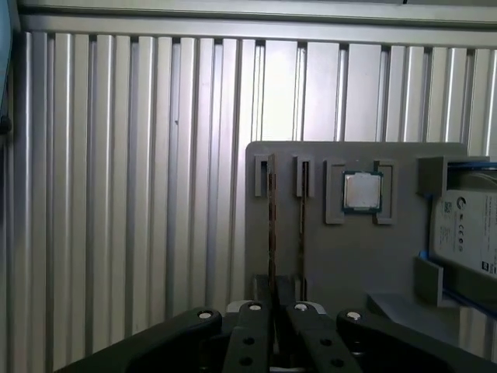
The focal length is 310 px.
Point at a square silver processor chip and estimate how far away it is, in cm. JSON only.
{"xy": [361, 186], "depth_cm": 27.2}
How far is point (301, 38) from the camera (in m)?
0.28
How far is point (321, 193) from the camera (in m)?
0.28
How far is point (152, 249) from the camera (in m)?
0.30
